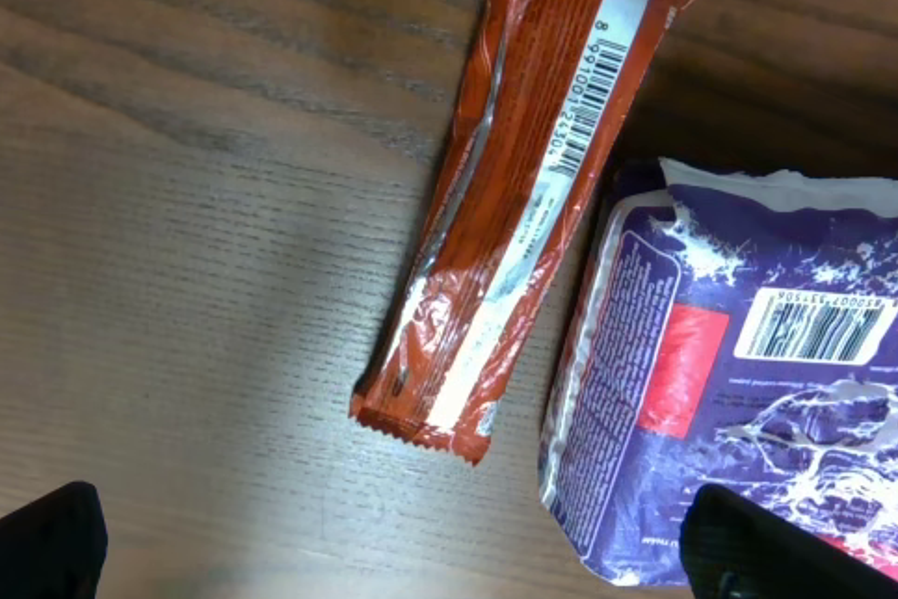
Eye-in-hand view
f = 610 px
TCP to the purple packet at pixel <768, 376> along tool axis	5 cm
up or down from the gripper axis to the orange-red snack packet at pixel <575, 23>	up
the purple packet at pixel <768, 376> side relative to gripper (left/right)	right
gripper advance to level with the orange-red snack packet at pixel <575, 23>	8 cm
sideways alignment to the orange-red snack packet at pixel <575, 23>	right: 4 cm
